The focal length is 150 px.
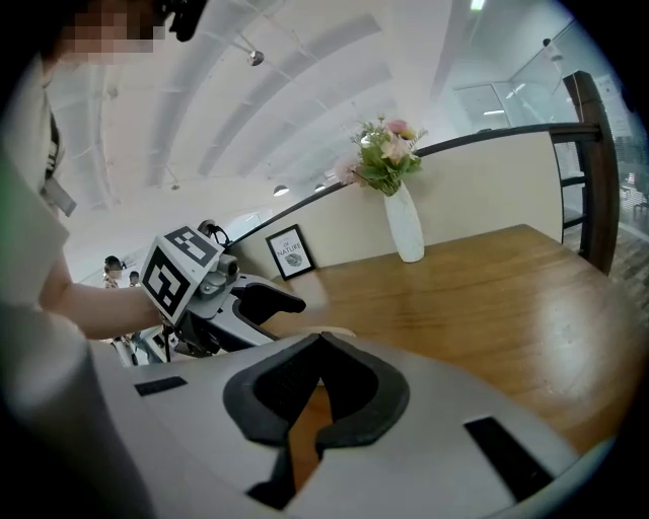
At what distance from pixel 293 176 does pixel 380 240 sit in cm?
601.8

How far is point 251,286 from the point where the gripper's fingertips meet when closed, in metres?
0.133

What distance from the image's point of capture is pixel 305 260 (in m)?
0.639

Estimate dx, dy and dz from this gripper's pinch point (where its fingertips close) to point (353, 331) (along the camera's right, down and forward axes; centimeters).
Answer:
(5.8, 7.3, 13.1)

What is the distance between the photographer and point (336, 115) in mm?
3214

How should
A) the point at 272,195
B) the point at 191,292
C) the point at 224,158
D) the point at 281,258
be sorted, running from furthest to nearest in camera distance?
the point at 272,195 > the point at 224,158 > the point at 281,258 > the point at 191,292

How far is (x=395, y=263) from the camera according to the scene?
39.8cm

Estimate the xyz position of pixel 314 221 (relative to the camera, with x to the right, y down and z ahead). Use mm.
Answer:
(-31, -136, 589)

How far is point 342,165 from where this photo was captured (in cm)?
30.0

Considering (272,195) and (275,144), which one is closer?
(275,144)

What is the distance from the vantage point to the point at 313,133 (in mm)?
3737

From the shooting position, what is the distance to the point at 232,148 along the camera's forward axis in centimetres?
313.5

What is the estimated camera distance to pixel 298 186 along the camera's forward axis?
562.3cm

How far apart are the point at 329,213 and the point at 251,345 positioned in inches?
19.63

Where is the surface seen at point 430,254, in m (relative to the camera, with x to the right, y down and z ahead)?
(0.283, -0.004, 0.354)

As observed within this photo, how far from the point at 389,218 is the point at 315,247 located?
1.090 ft

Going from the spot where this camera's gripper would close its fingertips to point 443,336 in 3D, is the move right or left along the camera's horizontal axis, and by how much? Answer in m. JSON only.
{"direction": "right", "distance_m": 0.164}

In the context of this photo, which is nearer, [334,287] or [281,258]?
[334,287]

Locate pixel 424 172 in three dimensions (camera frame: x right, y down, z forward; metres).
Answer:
(0.292, -0.240, 0.361)

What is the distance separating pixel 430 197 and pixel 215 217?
476.1cm

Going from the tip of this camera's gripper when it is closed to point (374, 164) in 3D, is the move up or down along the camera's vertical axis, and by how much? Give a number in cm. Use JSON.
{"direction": "up", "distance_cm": 24.4}

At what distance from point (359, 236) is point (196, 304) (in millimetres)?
485

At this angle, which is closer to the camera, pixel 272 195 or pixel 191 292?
pixel 191 292

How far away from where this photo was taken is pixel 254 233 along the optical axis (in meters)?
0.773

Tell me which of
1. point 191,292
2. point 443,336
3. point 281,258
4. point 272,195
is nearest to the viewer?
point 191,292

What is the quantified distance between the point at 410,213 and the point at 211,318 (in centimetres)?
40.0

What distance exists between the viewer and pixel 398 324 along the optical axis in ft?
0.691
